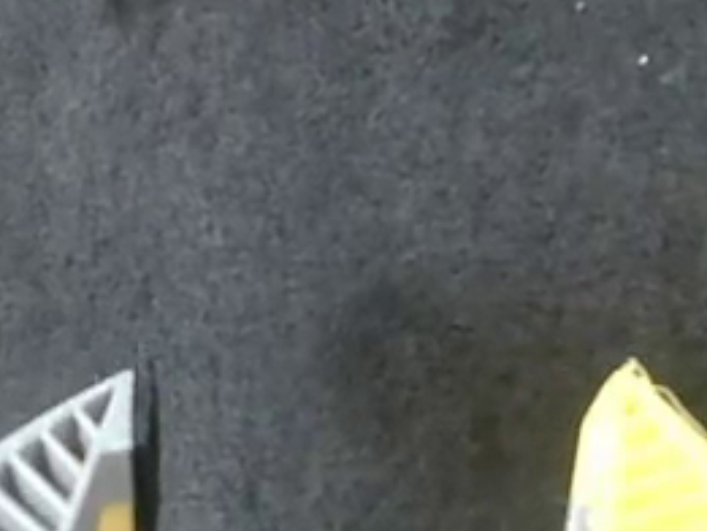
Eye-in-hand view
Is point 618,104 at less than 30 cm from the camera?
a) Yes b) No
a

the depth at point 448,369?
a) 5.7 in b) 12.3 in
a

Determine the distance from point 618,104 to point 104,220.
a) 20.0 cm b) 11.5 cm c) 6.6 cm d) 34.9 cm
c

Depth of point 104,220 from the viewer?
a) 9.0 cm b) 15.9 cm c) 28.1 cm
b

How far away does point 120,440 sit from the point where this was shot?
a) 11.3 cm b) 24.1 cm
a

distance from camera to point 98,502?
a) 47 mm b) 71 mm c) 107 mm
c

